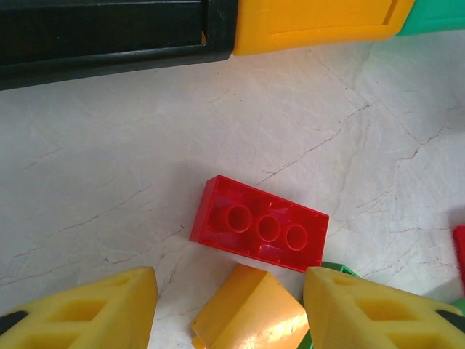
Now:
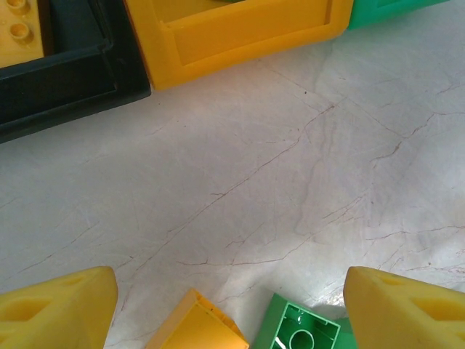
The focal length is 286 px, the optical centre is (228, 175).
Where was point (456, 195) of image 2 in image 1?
[458, 200]
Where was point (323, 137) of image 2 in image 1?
[359, 133]
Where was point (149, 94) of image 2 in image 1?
[228, 57]
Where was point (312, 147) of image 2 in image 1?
[350, 140]
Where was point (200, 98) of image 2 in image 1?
[256, 75]
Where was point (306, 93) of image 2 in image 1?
[347, 89]
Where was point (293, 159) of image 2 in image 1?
[334, 149]
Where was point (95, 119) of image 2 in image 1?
[153, 77]
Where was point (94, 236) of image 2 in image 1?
[145, 200]
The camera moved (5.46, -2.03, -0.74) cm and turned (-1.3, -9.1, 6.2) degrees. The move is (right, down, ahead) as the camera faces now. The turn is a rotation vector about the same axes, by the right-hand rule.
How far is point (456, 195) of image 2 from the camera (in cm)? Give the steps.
Same point in image 1: (458, 200)
Lens distortion: small
Corrected for the turn = (458, 200) rotated by (1.3, 9.1, -6.2) degrees = (546, 165)
Disparity in x = 546 - 456 = 90 px
Pixels from centre = 546 - 228 = 318 px
Depth = (focal length × move right - pixels from centre × move ahead) / disparity = (286 × 5.46 - 318 × (-0.74)) / 90 = (1561.56 - (-235.32)) / 90 = 1796.88 / 90 = 20.0 cm
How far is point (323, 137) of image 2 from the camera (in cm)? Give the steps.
Same point in image 1: (359, 133)
Lens distortion: small
Corrected for the turn = (359, 133) rotated by (1.3, 9.1, -6.2) degrees = (413, 104)
Disparity in x = 413 - 323 = 90 px
Pixels from centre = 413 - 228 = 185 px
Depth = (focal length × move right - pixels from centre × move ahead) / disparity = (286 × 5.46 - 185 × (-0.74)) / 90 = (1561.56 - (-136.9)) / 90 = 1698.46 / 90 = 18.9 cm
